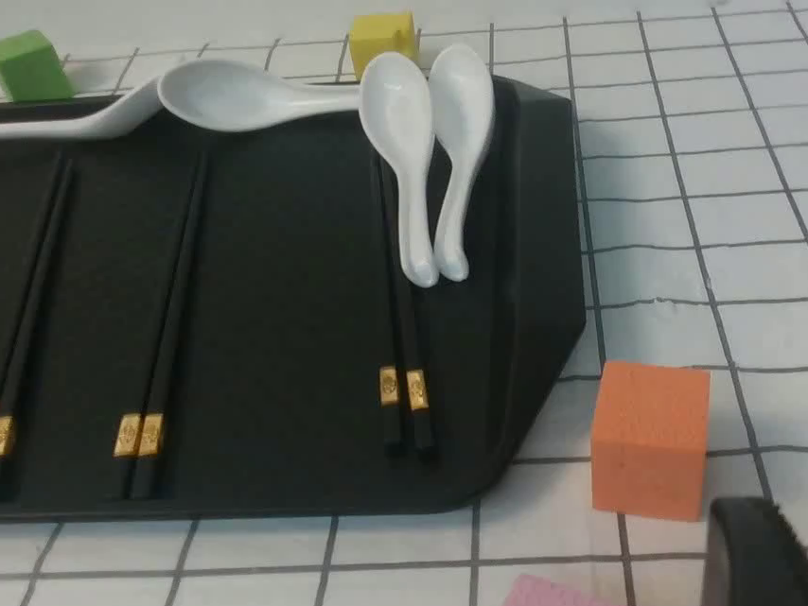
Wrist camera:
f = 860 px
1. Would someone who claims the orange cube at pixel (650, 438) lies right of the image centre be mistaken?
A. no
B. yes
A.
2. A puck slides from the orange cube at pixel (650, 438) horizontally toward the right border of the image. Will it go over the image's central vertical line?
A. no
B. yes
A.
